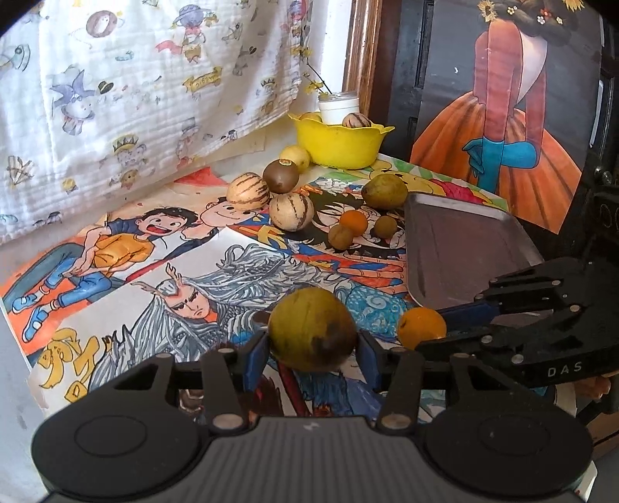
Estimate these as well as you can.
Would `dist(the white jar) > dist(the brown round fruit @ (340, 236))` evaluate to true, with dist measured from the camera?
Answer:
yes
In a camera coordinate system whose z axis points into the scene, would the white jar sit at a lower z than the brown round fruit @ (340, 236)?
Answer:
no
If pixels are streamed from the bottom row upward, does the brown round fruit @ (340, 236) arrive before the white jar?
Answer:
yes
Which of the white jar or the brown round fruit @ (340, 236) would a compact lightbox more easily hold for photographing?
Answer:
the brown round fruit
